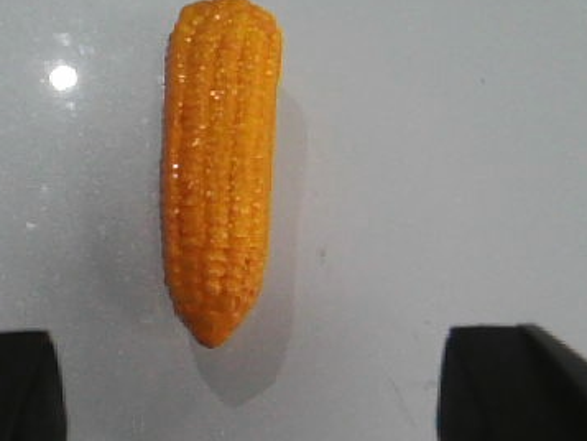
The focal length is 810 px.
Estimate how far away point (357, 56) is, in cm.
35.3
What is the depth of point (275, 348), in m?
0.303
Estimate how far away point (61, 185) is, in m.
0.330
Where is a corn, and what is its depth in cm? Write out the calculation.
Pixel: (224, 50)
Edges: (161, 166), (271, 173)
Size in the image = sqrt((271 - 161)^2 + (173 - 166)^2) = 110 px
Physical size: about 4.0 cm
Distance from the camera = focal length * physical size / size in the image = 810 * 4.0 / 110 = 29.5 cm
